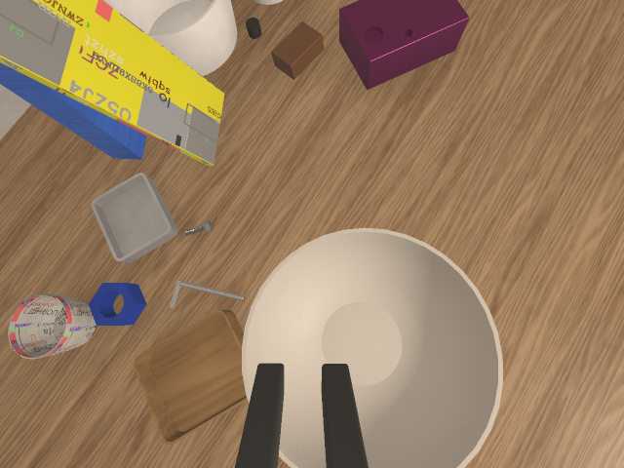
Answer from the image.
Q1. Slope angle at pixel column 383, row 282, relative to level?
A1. Roughly 41°.

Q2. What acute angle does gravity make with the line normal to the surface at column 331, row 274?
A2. Roughly 50°.

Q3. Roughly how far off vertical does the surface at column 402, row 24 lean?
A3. Roughly 89°.

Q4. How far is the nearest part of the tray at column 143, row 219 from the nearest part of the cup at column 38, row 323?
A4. Roughly 4.8 cm.

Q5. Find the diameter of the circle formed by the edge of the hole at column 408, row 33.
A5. Roughly 0.8 cm.

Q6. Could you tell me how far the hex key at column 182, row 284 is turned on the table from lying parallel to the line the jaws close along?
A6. Roughly 13°.

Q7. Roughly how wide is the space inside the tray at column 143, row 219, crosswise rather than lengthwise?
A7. Roughly 5.6 cm.

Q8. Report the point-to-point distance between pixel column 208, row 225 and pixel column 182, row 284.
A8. Roughly 6.1 cm.

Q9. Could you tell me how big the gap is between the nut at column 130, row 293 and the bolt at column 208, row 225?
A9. Roughly 6.6 cm.

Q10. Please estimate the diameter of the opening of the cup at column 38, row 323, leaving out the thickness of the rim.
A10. Roughly 5.1 cm.

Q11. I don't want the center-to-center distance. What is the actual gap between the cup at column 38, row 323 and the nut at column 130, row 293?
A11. Roughly 0.6 cm.

